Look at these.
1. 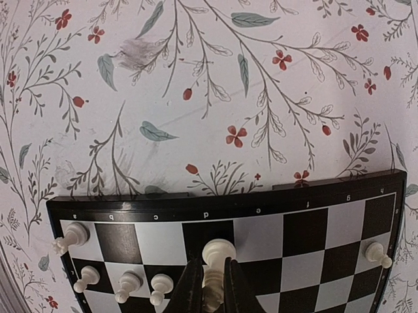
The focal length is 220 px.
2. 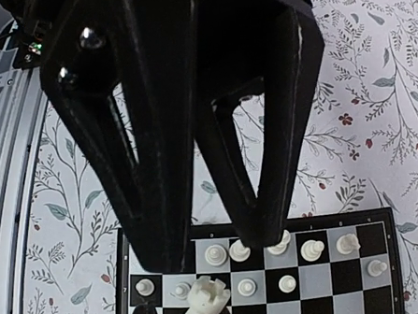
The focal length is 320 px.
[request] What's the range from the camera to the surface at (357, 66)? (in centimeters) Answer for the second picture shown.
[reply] 38.4
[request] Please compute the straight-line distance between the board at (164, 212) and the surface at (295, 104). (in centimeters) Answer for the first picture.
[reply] 11.1
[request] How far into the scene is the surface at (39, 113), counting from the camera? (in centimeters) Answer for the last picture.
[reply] 38.5
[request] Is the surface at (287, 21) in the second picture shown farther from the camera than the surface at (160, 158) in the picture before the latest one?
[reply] No.
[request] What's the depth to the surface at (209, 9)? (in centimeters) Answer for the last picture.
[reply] 8.7
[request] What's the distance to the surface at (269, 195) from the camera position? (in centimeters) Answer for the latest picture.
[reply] 10.1
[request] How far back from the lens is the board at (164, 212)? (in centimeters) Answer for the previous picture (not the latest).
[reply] 13.2
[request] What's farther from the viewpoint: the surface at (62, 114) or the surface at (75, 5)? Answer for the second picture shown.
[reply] surface at (62, 114)
